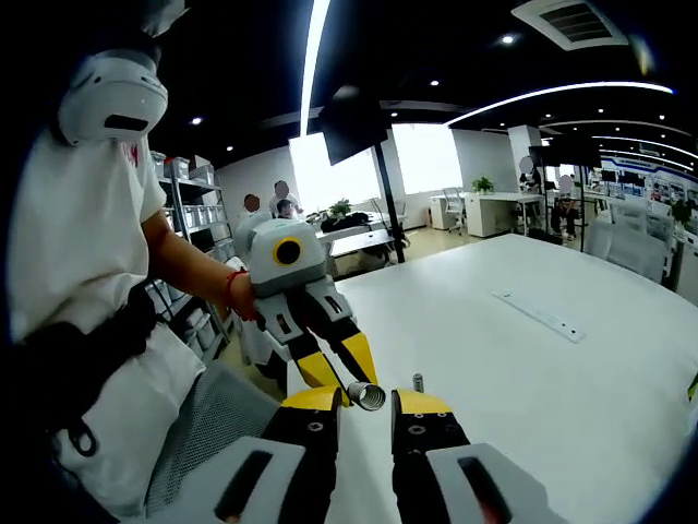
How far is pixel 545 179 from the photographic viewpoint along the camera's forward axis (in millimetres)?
2681

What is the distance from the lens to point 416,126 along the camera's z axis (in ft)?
14.145

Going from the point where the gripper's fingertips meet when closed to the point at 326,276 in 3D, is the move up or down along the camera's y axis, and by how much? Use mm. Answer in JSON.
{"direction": "up", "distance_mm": 65}

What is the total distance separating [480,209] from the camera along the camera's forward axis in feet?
11.265

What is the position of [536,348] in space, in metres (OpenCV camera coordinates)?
(0.352, 0.137, 0.350)

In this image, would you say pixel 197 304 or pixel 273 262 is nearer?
pixel 273 262

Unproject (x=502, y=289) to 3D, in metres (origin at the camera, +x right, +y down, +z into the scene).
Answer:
(0.417, 0.028, 0.588)

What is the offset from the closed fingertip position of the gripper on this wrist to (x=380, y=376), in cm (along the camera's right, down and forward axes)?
(3.5, 11.8, 28.3)

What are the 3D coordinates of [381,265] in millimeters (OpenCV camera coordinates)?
(281, -184, 2994)

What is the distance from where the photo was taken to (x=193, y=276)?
0.923ft

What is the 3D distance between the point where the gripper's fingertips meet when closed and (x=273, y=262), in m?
0.133

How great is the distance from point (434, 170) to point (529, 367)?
17.392 ft

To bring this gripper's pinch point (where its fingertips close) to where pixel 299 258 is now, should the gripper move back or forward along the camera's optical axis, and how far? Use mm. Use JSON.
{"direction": "forward", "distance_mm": 84}

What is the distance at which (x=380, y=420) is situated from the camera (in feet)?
1.025

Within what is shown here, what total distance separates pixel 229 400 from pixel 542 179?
4.832m

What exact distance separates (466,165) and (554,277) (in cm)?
540.4

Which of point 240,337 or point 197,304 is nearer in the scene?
point 240,337

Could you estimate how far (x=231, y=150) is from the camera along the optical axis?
3580 mm

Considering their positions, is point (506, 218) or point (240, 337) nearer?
point (240, 337)

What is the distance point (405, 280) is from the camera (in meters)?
0.807

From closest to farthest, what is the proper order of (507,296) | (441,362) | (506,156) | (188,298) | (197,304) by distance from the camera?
(441,362) < (507,296) < (188,298) < (197,304) < (506,156)

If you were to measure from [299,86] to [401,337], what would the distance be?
3.472m

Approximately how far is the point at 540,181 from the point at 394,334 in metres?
4.394

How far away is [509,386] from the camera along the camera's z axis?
0.298 metres

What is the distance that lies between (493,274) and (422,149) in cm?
489.8

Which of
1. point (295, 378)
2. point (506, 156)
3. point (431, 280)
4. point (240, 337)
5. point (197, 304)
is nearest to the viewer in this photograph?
point (295, 378)

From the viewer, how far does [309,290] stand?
0.225m
